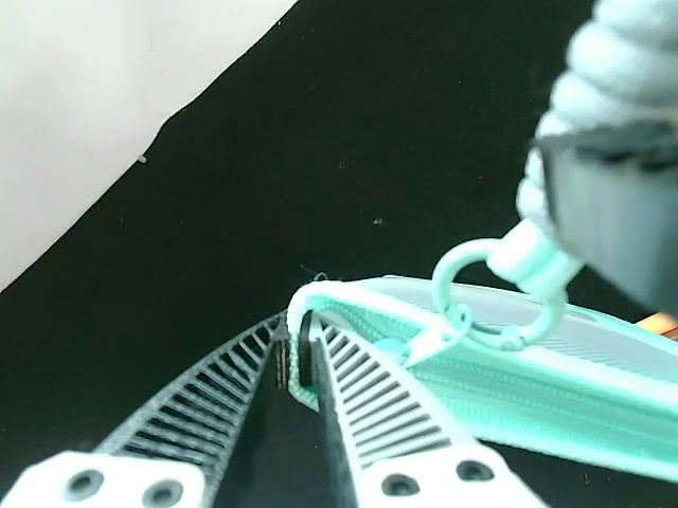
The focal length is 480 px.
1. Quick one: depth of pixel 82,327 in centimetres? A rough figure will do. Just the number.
44
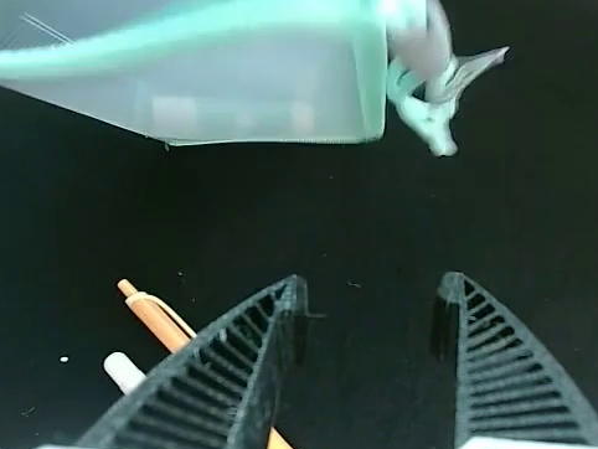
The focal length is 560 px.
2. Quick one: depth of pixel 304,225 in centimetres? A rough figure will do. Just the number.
33
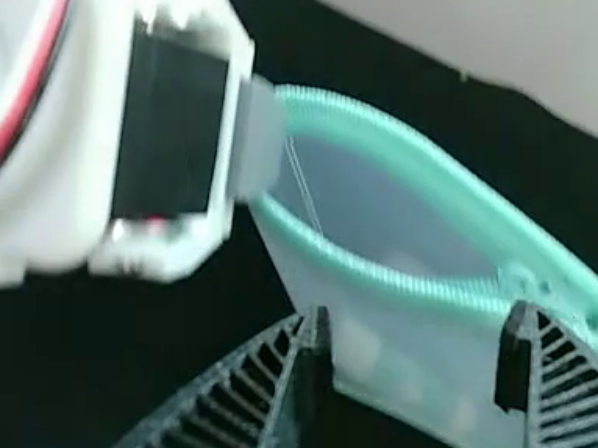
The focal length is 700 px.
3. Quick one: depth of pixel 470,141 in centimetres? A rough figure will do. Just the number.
50
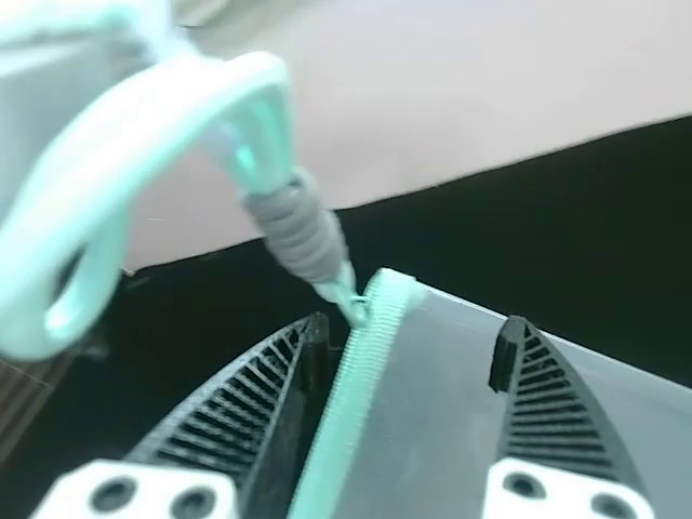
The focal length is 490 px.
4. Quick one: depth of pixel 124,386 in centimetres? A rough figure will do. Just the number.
58
